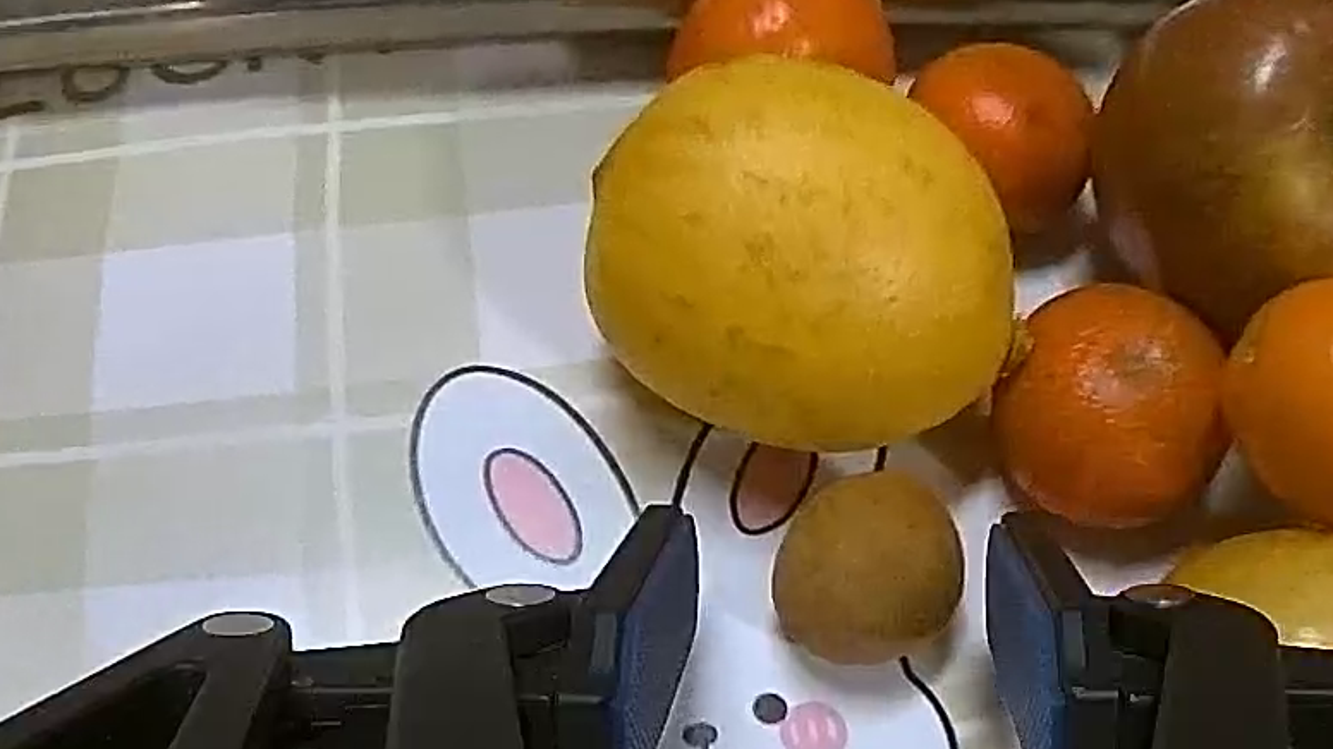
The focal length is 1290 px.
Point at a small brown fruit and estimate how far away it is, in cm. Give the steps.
Pixel: (870, 564)
Edge pixels: (771, 597), (960, 541)
Span in pixels = sqrt((960 - 771)^2 + (597 - 541)^2) = 197 px
Physical span ≈ 2.6 cm
Distance from the camera = focal length * physical span / span in pixels = 1290 * 2.6 / 197 = 17.0 cm
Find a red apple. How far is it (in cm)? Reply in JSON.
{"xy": [1290, 157], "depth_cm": 18.0}
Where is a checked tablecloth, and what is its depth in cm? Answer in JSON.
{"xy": [2, 311], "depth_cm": 18.6}
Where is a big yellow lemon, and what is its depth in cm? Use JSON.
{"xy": [801, 251], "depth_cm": 16.6}
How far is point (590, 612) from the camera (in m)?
0.115
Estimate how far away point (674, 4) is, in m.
0.231
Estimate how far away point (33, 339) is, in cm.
18.4
